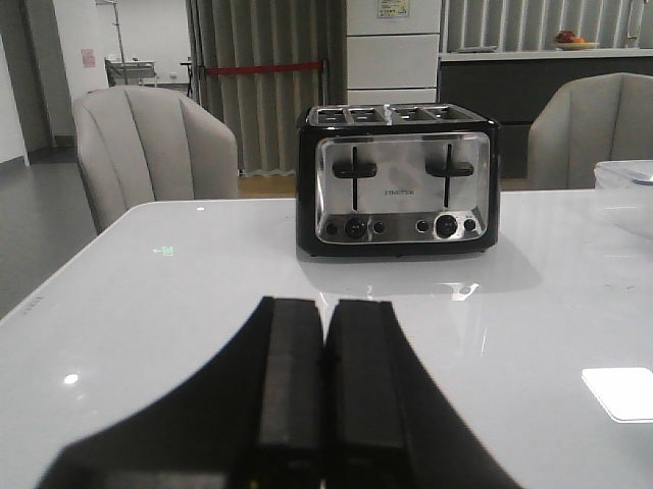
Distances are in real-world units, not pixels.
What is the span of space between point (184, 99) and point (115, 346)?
1.284 meters

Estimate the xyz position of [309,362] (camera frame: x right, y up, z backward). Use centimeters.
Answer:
(-0.3, -2.6, -9.2)

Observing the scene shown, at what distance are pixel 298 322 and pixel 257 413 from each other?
0.030m

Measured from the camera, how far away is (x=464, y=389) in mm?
405

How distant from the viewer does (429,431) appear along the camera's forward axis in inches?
2.92

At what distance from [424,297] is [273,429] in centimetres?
49.7

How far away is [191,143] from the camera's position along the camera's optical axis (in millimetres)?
1613

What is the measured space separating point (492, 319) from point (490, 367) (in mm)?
84

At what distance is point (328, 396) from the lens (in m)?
0.084

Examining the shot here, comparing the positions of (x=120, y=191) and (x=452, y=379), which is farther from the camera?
(x=120, y=191)

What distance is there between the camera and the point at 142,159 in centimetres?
151.5

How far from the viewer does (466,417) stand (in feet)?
1.237

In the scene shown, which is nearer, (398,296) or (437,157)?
(398,296)

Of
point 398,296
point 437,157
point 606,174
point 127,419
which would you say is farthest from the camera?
point 606,174

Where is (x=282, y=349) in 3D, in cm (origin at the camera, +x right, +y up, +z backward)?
(-0.9, -2.4, -9.5)

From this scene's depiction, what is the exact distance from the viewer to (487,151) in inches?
24.01

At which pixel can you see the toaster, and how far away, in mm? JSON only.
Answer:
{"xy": [398, 182], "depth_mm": 621}

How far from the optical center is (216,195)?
1658mm
